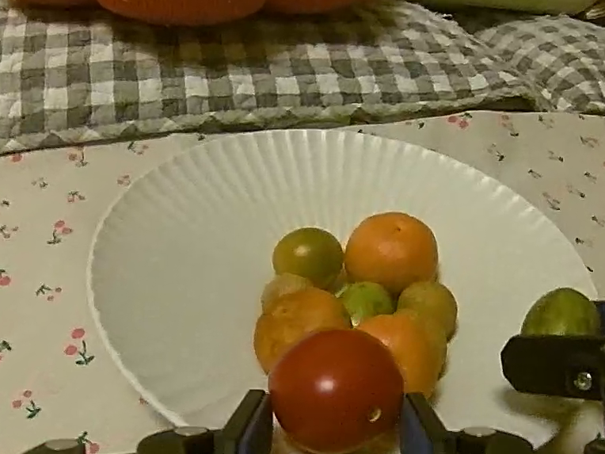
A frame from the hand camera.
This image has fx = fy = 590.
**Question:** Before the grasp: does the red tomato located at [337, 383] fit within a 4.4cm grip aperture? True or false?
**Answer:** true

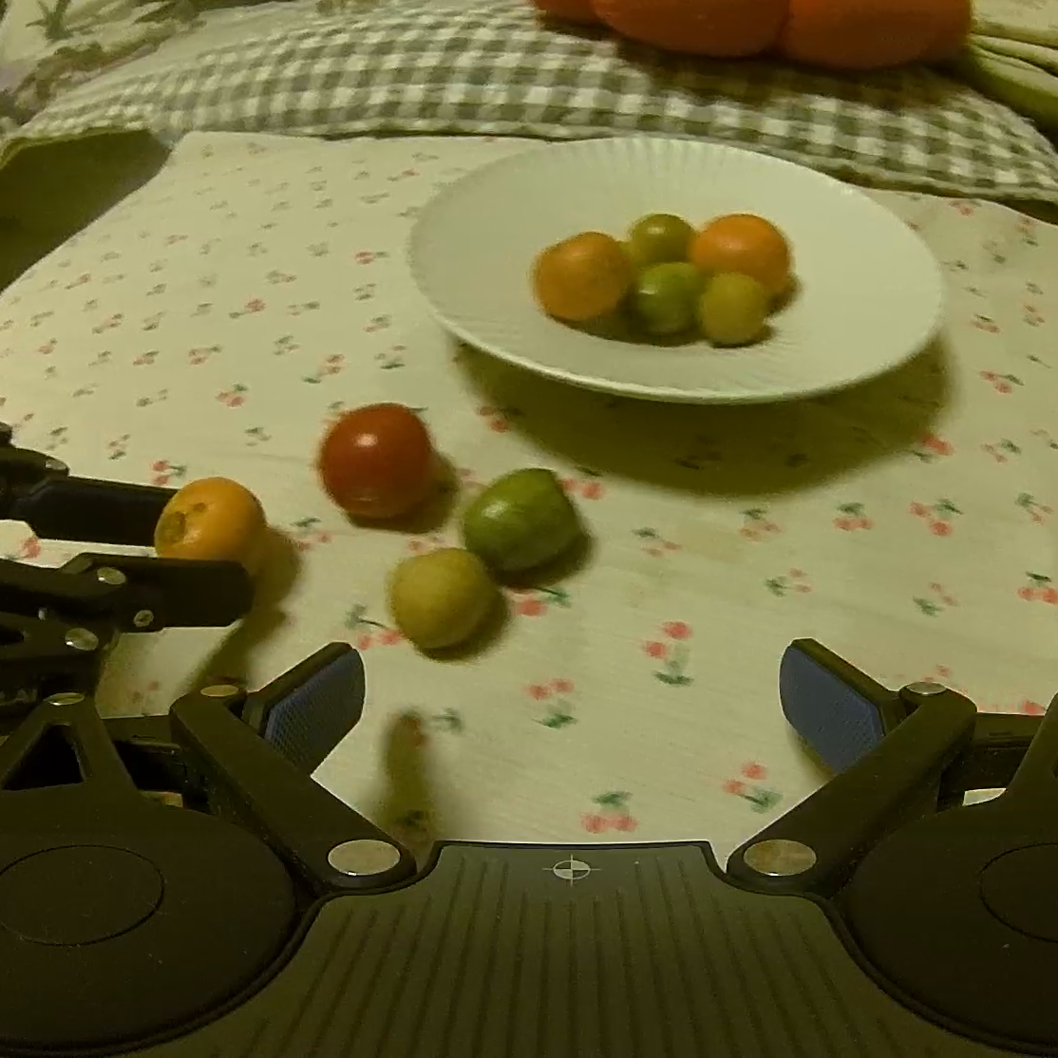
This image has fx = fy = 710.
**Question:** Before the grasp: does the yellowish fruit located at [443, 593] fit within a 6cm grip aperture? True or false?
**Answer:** true

